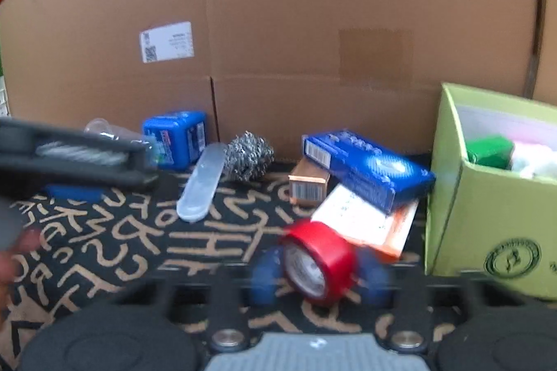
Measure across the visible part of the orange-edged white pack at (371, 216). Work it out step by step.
True size ≈ 6.6 cm
Opposite edges: (325, 199), (409, 231)
Size in the image = sqrt((409 - 325)^2 + (231 - 199)^2) = 90 px
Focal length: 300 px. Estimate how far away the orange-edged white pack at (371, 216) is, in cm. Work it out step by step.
Depth = focal length * true size / size in the image = 300 * 6.6 / 90 = 22.0 cm
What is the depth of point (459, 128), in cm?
15.9
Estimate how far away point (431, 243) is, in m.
0.186
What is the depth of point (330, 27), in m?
0.261
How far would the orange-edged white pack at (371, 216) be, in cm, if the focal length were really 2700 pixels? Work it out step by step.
Depth = focal length * true size / size in the image = 2700 * 6.6 / 90 = 198.0 cm
